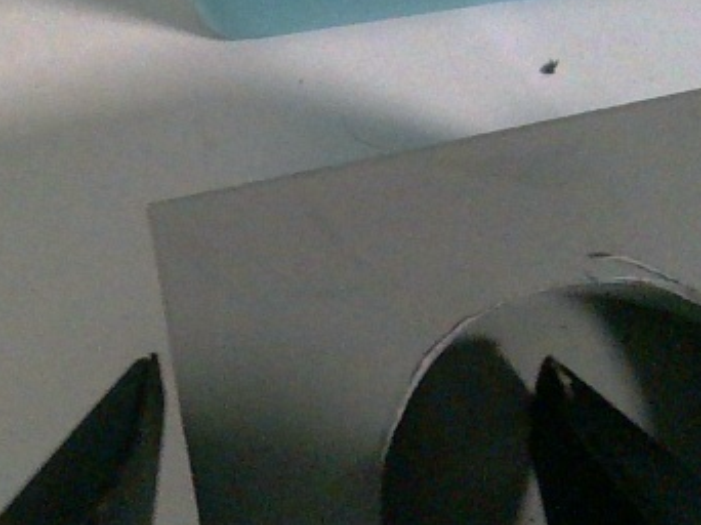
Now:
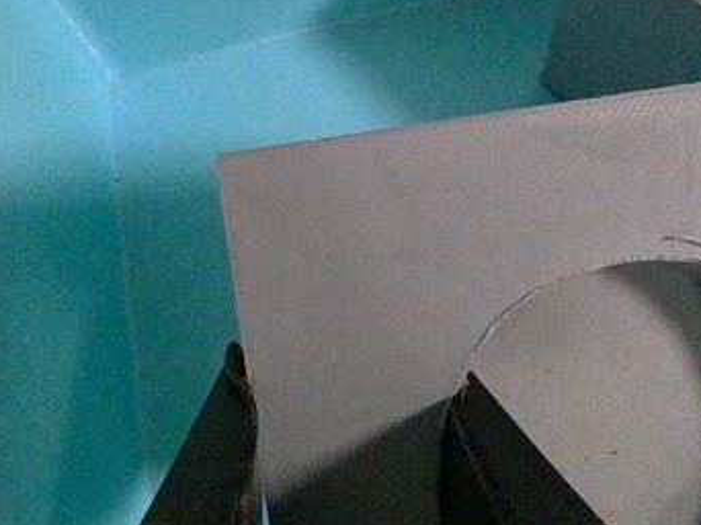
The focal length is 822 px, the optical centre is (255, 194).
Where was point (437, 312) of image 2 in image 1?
moved
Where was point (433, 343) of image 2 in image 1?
moved
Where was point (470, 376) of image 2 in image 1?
on the gripper
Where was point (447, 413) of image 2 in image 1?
on the gripper
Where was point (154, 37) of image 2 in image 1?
out of view
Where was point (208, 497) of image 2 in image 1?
on the gripper
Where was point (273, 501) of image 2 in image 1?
on the gripper
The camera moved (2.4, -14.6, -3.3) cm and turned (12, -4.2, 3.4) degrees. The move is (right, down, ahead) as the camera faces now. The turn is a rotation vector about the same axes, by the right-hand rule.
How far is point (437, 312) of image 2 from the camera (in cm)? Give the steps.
Same point in image 1: it moved, so can't triangulate
Estimated depth ≈ 9.3 cm
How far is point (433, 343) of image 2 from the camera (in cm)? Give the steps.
Same point in image 1: it moved, so can't triangulate
Estimated depth ≈ 9.2 cm
